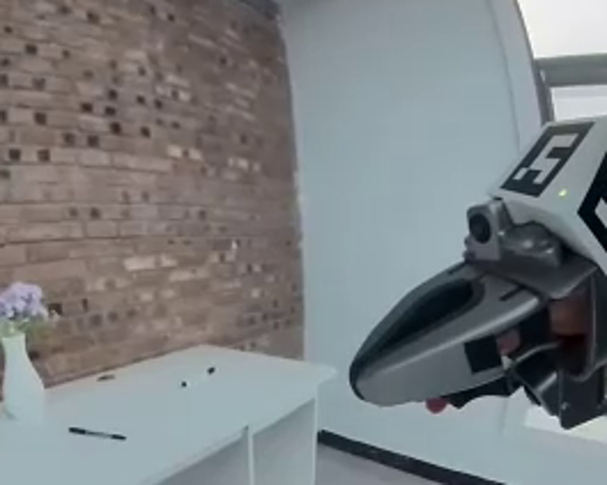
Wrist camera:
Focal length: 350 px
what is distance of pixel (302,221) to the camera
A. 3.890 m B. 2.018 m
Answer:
B
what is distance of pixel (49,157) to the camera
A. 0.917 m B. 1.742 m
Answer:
A
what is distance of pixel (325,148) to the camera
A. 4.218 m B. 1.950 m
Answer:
B
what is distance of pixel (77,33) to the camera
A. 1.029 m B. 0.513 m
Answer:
A
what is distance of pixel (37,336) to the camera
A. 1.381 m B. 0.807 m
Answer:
B
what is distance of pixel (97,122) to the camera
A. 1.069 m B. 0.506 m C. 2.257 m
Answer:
A
